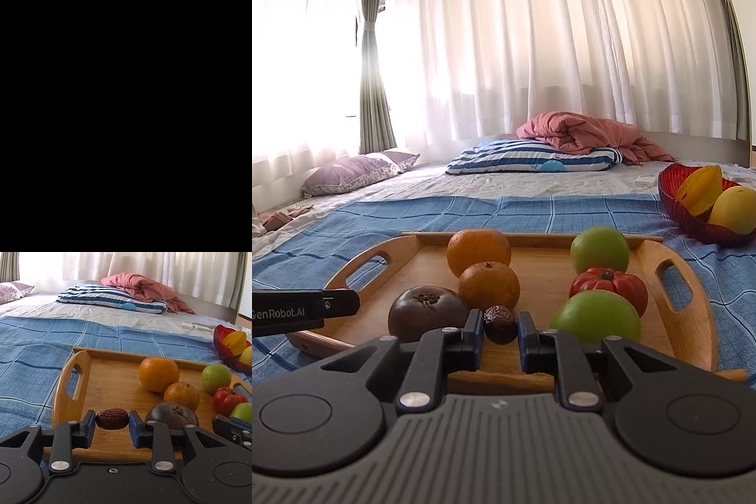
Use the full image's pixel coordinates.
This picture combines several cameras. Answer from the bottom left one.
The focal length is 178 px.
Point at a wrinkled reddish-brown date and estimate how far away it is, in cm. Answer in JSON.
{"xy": [112, 422], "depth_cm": 13.9}
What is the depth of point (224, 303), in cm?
153.4
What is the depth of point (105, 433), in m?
0.208
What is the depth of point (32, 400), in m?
0.242
